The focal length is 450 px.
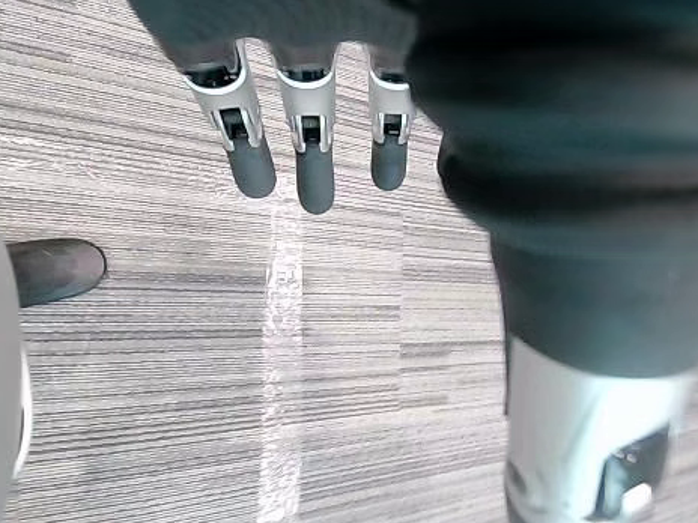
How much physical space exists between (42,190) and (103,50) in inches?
6.84

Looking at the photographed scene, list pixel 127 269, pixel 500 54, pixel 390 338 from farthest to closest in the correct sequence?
pixel 390 338, pixel 127 269, pixel 500 54

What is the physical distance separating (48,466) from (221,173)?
0.372m

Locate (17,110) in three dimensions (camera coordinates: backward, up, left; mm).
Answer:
(-484, 160, 351)

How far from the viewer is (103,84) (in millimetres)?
519

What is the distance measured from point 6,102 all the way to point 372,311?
1.614 feet

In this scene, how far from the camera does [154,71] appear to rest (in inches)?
21.31

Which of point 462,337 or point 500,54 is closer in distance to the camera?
point 500,54

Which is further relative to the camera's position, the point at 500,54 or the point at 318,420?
the point at 318,420

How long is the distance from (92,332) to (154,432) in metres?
0.133

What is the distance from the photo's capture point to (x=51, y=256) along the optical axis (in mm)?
462

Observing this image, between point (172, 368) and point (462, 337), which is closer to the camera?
point (172, 368)

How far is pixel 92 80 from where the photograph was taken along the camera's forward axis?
20.25 inches

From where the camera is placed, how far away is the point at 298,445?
1.958ft

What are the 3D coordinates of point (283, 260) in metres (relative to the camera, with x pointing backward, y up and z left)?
(-0.598, 0.001, 0.087)

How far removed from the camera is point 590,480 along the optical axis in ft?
0.218

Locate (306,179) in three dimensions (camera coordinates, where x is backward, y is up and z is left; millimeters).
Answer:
(-169, 31, 16)

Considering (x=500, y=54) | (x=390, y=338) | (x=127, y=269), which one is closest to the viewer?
(x=500, y=54)

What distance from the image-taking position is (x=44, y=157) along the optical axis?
1.615 feet

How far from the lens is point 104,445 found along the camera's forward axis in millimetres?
502

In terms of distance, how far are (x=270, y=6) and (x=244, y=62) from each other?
0.036 meters

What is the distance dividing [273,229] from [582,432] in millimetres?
549

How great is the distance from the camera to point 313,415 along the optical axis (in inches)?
23.92
